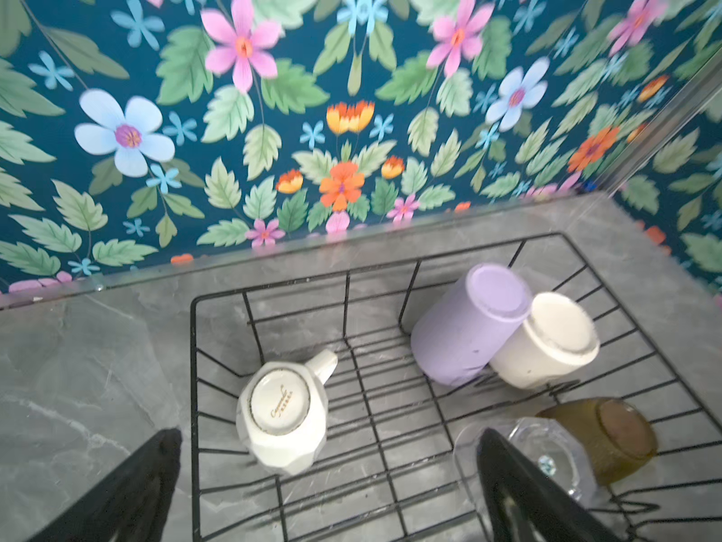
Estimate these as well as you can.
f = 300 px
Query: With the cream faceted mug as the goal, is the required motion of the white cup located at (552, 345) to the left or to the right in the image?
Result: Left
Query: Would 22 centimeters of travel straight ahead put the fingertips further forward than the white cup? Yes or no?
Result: Yes
